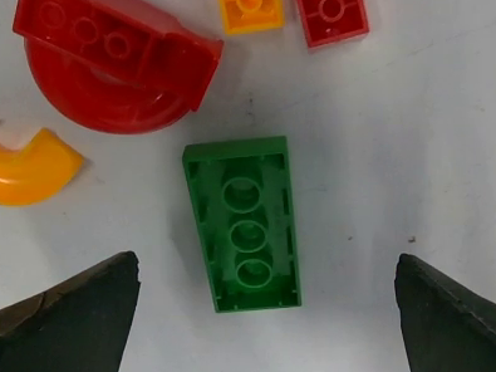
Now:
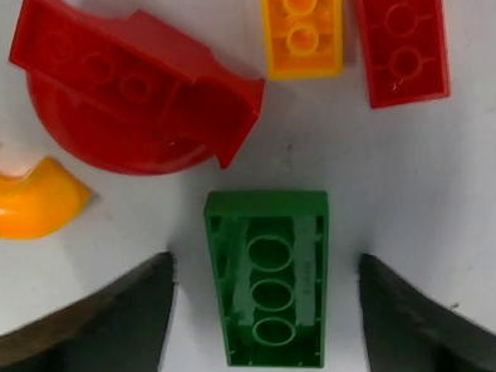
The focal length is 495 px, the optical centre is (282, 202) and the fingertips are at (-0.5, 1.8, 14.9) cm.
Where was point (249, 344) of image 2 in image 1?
[233, 291]
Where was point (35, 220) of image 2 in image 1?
[35, 186]
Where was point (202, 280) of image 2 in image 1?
[186, 233]
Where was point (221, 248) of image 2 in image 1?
[200, 195]
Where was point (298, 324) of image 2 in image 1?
[274, 265]
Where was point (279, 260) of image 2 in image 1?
[251, 201]
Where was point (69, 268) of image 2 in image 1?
[66, 234]
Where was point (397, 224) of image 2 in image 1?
[349, 164]
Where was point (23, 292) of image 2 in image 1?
[25, 263]
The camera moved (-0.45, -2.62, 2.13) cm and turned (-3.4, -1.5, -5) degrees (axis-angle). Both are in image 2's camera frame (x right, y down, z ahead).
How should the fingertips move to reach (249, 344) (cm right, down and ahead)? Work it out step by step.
In image 1: (233, 291)
Lens distortion: small
Without the rotation = (233, 291) rotated by (3.4, 1.5, 5) degrees = (240, 257)
Parallax in y = 257 - 344 = -87 px
Pixels from centre = 257 - 202 = 55 px
Depth = (focal length * move down - pixels from centre * move ahead) / parallax = (495 * (-2.62) - 55 * 2.13) / (-87) = (-1296.9 - 117.15) / (-87) = -1414.05 / (-87) = 16.3 cm
Right of the camera = (x - centre x) * depth / focal length = (249 - 282) * 16.3 / 495 = -1.1 cm
Down from the camera = (y - centre y) * depth / focal length = (344 - 202) * 16.3 / 495 = 4.7 cm
From the fingertips = (right, down, depth) - fingertips = (-1.1, 4.7, 16.3) - (-0.5, 1.8, 14.9) = (-0.6, 2.9, 1.4) cm
Between the fingers? no
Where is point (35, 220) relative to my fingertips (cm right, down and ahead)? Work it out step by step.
In image 1: (35, 186)
Lens distortion: small
Without the rotation = (35, 186) rotated by (3.4, 1.5, 5) degrees = (53, 136)
Parallax in y = 136 - 220 = -84 px
Pixels from centre = 136 - 202 = -66 px
Depth = (focal length * move down - pixels from centre * move ahead) / parallax = (495 * (-2.62) - (-66) * 2.13) / (-84) = (-1296.9 - (-140.58)) / (-84) = -1156.32 / (-84) = 13.8 cm
Right of the camera = (x - centre x) * depth / focal length = (35 - 282) * 13.8 / 495 = -6.9 cm
Down from the camera = (y - centre y) * depth / focal length = (220 - 202) * 13.8 / 495 = 0.5 cm
From the fingertips = (right, down, depth) - fingertips = (-6.9, 0.5, 13.8) - (-0.5, 1.8, 14.9) = (-6.4, -1.3, -1.1) cm
Between the fingers? no
